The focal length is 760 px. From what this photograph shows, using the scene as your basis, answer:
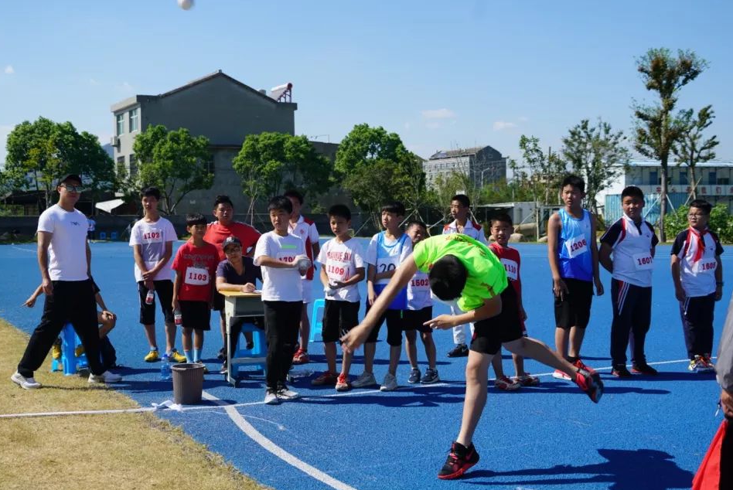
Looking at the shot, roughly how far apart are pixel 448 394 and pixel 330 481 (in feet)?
9.04

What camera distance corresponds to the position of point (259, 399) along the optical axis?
7.21 meters

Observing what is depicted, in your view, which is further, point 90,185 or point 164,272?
point 90,185

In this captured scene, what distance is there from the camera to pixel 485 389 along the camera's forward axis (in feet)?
16.9

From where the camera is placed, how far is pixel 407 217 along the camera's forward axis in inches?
2231

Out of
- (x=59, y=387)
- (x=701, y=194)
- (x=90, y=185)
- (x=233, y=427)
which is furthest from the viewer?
(x=701, y=194)

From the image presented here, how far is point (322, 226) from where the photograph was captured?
6283cm

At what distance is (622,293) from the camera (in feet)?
27.5

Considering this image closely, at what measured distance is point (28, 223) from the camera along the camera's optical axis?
5080 centimetres

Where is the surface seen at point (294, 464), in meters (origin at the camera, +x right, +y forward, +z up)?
(-0.50, 5.26, -1.52)

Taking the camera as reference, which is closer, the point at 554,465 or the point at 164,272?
the point at 554,465

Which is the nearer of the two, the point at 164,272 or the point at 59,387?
the point at 59,387

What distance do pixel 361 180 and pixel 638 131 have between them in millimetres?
23727

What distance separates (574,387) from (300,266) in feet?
9.97

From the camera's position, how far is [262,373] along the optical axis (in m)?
8.54

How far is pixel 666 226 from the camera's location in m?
41.3

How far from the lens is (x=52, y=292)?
7546 millimetres

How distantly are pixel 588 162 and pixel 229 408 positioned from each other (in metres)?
48.7

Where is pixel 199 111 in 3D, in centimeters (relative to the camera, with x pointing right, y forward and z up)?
(-1508, 6871, 1206)

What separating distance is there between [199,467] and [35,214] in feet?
188

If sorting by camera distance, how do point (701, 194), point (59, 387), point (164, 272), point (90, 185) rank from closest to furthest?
1. point (59, 387)
2. point (164, 272)
3. point (90, 185)
4. point (701, 194)

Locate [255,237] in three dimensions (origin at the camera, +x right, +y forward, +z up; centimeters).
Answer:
(-132, 902, 9)

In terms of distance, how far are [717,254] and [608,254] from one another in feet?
5.00
